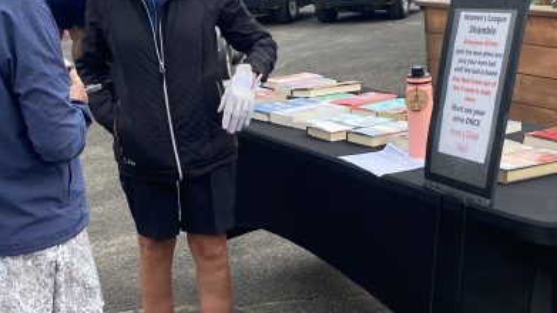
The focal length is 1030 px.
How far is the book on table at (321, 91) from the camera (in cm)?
489.8
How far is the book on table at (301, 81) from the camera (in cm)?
507.0
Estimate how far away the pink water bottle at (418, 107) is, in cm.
354.9
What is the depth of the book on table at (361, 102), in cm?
454.3
